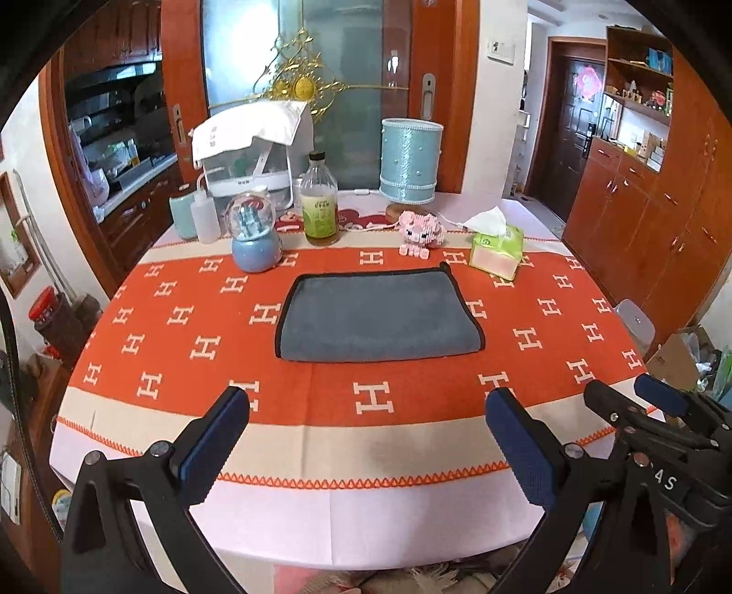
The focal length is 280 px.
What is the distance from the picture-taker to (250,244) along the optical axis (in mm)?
475

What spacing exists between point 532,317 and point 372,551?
44.0 centimetres

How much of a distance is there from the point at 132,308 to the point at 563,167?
11.595ft

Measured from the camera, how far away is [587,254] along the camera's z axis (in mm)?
1644

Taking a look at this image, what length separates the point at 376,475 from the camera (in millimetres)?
274

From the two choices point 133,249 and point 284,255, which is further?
point 133,249

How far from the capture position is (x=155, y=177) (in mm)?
1314

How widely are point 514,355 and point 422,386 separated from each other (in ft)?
0.530

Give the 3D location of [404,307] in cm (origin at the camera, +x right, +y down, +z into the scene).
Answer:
(6.3, -0.3, 44.1)

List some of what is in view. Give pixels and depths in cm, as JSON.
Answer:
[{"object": "pink toy pig", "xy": [421, 231], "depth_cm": 51.9}, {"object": "bottle", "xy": [320, 201], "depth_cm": 50.1}, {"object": "snow globe", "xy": [254, 238], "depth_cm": 47.1}, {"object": "green tissue pack", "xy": [497, 247], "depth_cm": 48.4}, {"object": "blue lamp", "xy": [410, 162], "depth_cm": 52.8}, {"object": "orange patterned tablecloth", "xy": [183, 366], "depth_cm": 36.3}]

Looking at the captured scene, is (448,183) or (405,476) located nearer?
(405,476)

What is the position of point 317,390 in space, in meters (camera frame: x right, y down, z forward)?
(-0.059, 0.104, 0.348)

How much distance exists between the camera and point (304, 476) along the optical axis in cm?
27.0

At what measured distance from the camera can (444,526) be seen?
0.745ft

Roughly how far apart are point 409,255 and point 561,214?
290.8 cm

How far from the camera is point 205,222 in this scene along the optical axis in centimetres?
56.6

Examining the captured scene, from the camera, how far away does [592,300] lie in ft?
1.553

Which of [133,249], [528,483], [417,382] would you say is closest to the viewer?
[528,483]
